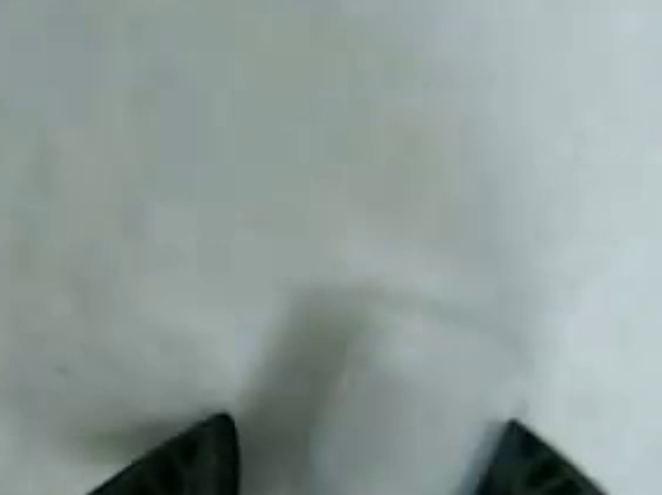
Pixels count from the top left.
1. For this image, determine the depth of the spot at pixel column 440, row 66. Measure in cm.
12.8 centimetres
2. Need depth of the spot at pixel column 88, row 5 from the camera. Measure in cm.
12.3 centimetres
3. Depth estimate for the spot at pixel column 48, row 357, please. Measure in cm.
14.0 centimetres
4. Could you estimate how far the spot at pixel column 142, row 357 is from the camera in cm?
14.1 centimetres
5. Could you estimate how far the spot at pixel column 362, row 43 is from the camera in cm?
12.7 centimetres
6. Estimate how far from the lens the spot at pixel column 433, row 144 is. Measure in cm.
13.2 centimetres
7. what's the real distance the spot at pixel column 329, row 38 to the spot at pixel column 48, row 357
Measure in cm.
5.6 centimetres
